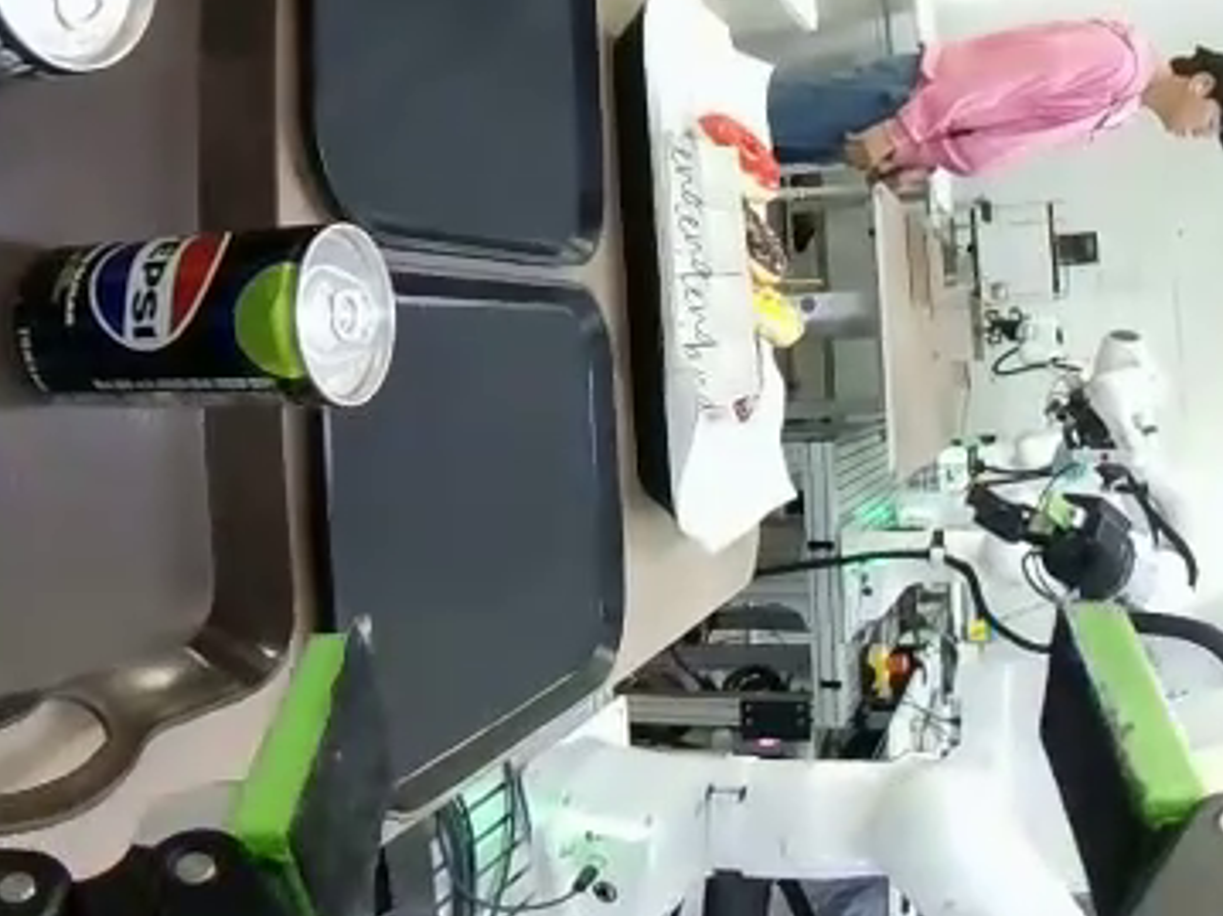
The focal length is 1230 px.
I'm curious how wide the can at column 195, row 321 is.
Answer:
4.5 cm.
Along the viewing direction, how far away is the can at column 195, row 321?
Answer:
32.0 cm.
